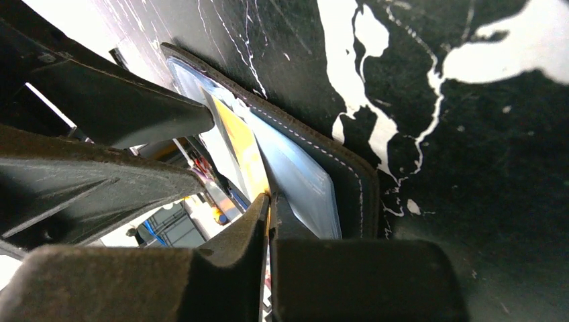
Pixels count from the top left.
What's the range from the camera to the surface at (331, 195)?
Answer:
9.0 centimeters.
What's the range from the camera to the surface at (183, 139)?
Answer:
38.4 centimeters.
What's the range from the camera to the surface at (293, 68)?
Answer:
7.9 centimeters.
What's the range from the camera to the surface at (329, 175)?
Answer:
8.7 centimeters.
